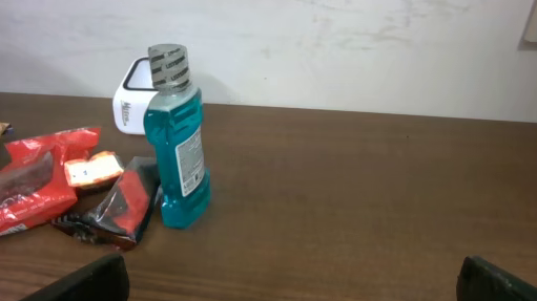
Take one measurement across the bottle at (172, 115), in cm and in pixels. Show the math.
Real size ~ 17.5 cm
Edges: (166, 45), (184, 226)
Apparent size = sqrt((184 - 166)**2 + (226 - 45)**2) = 182 px
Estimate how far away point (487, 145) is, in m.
0.533
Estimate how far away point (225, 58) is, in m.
0.597
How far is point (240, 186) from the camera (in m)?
0.417
